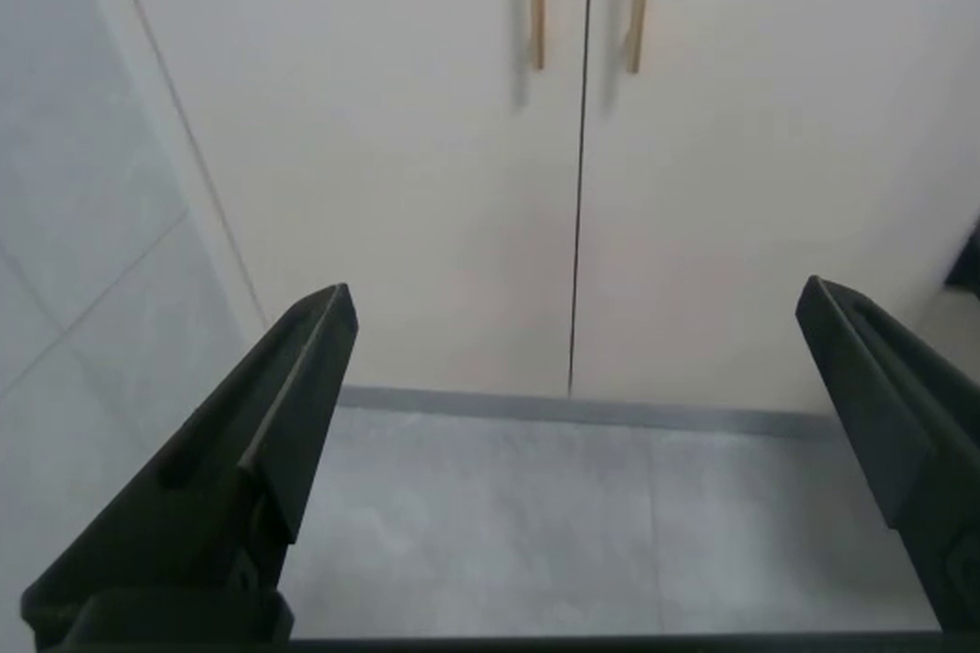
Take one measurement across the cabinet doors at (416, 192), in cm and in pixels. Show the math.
Actual span ≈ 39.7 cm
Edges: (215, 192), (576, 192)
Span in pixels = 576 - 215 = 361 px
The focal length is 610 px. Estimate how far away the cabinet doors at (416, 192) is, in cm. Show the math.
Depth = focal length · actual span / span in pixels = 610 · 39.7 / 361 = 67.1 cm
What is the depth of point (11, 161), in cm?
46.0
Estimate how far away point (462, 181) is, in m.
0.63
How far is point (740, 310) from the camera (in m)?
0.72
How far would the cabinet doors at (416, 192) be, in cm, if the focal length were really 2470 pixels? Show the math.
Depth = focal length · actual span / span in pixels = 2470 · 39.7 / 361 = 271.6 cm
